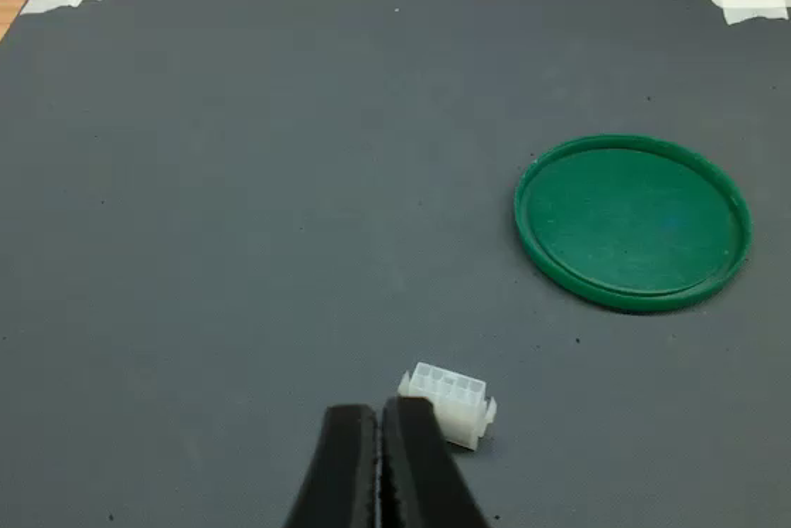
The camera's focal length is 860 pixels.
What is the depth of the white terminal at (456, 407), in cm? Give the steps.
Physical size ≈ 3.2 cm
Edge pixels: (399, 387), (493, 421)
Size in pixels = √((493 − 399)² + (421 − 387)²) = 100 px
Distance from the camera = focal length × physical size / size in pixels = 860 × 3.2 / 100 = 27.5 cm
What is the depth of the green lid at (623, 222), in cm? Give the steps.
Physical size ≈ 8.6 cm
Edge pixels: (517, 222), (750, 222)
Size in pixels = 750 − 517 = 233 px
Distance from the camera = focal length × physical size / size in pixels = 860 × 8.6 / 233 = 31.7 cm
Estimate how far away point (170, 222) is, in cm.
35.7
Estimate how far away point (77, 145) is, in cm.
39.5
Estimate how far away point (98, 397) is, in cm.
30.3
